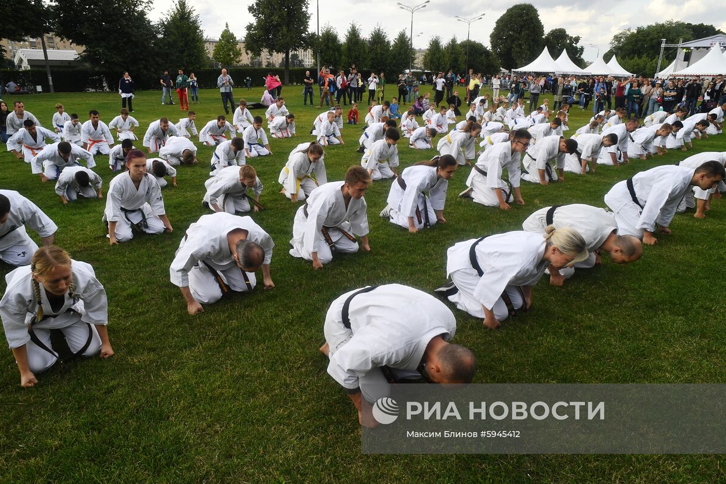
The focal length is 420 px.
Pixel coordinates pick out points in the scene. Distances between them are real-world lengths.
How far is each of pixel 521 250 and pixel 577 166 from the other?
8484 mm

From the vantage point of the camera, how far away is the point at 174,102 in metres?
26.4

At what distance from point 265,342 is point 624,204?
567cm

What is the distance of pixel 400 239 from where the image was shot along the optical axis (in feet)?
21.5

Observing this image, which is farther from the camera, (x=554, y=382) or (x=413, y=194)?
(x=413, y=194)

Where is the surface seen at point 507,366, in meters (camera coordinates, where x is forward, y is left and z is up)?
(3.81, -1.31, -1.13)

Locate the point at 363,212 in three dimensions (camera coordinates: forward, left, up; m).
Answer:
(5.78, -0.01, 0.41)

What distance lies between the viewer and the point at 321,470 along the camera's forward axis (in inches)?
114

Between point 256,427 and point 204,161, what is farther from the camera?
point 204,161

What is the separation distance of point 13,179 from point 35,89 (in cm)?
3152

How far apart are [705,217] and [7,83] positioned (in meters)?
41.9

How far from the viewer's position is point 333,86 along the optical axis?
24521 mm

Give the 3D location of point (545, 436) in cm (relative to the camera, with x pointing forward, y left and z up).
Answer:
(316, -136, -145)

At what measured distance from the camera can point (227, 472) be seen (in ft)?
9.40

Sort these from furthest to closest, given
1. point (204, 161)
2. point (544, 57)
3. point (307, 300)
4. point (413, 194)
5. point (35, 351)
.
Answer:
point (544, 57)
point (204, 161)
point (413, 194)
point (307, 300)
point (35, 351)

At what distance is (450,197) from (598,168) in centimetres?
518

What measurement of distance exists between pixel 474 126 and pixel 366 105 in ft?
55.7

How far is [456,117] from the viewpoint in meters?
20.7

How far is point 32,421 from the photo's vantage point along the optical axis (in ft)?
10.5

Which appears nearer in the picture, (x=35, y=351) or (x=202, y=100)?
(x=35, y=351)

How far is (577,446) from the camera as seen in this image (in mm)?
3067

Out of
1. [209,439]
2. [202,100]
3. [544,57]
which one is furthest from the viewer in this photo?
[544,57]

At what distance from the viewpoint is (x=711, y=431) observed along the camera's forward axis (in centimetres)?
320
